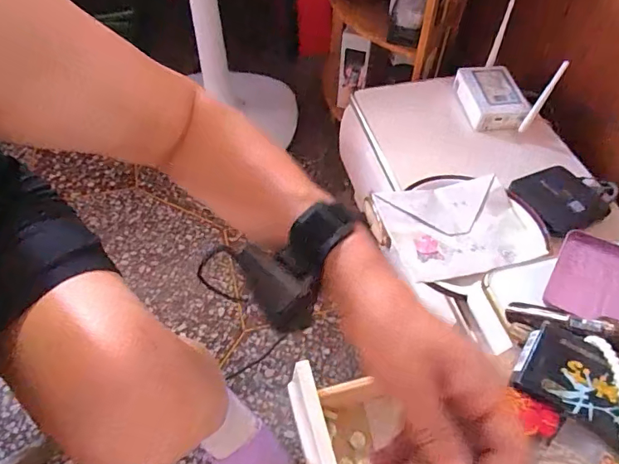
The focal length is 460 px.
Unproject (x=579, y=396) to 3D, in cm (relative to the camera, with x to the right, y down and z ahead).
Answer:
(19.5, 11.9, 33.4)

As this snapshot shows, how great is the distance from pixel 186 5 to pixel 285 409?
2.936ft

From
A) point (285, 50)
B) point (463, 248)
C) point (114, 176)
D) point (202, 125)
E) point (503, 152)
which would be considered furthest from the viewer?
point (285, 50)

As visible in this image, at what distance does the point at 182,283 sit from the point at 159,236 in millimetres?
140

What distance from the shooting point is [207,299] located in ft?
3.02

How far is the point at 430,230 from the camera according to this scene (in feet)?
2.00

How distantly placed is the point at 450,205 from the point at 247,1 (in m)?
1.09

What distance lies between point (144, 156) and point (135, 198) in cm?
78.6

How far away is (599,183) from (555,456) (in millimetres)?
534

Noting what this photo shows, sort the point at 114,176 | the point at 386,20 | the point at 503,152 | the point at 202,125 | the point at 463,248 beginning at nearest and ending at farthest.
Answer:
the point at 202,125 < the point at 463,248 < the point at 503,152 < the point at 386,20 < the point at 114,176

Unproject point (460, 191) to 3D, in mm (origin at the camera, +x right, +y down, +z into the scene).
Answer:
(216, -57, 660)

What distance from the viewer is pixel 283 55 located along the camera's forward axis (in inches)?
58.41

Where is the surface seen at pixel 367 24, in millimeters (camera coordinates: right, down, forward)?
(118, -427, 949)

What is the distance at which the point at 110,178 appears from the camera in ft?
3.69

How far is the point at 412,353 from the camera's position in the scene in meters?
0.26

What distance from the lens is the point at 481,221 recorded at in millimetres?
630

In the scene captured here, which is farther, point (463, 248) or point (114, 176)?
point (114, 176)

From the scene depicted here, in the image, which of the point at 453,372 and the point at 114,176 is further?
the point at 114,176

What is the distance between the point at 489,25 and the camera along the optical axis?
120.0 cm

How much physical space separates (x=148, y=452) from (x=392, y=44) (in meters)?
0.84

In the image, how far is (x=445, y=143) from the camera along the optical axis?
842 millimetres

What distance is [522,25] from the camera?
115.7cm

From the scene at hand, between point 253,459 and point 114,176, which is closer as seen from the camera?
point 253,459
